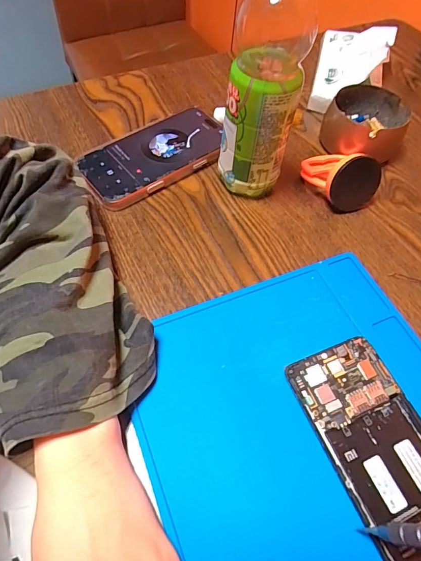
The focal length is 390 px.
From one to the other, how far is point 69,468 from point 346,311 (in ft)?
0.77

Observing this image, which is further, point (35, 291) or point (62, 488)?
point (35, 291)

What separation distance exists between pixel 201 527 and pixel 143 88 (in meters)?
0.47

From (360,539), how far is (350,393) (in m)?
0.09

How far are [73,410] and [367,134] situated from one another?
37.9 centimetres

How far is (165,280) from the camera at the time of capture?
33.2 centimetres

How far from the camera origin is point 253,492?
0.26m

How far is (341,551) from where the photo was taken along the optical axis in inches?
9.45

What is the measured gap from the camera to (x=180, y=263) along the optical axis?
1.126ft

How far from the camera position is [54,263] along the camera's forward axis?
26.9 cm

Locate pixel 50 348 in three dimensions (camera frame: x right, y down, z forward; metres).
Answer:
(-0.098, 0.041, 0.239)

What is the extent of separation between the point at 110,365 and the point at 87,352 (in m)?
0.02

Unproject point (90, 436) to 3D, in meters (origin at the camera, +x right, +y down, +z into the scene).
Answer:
(-0.069, 0.089, 0.227)

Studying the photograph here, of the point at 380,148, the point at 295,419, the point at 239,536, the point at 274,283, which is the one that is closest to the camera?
the point at 239,536

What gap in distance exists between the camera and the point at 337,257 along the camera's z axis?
0.35 m

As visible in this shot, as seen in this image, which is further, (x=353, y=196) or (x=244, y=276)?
(x=353, y=196)

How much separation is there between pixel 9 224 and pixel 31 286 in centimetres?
5.4

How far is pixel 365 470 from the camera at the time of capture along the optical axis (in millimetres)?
260

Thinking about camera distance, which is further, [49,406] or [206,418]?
[206,418]

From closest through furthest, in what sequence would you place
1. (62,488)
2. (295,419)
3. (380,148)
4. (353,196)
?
(62,488) → (295,419) → (353,196) → (380,148)

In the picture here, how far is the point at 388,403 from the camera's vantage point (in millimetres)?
282

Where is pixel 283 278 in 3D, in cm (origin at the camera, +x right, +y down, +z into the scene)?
(6.4, -0.3, 33.9)

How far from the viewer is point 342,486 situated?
0.837ft
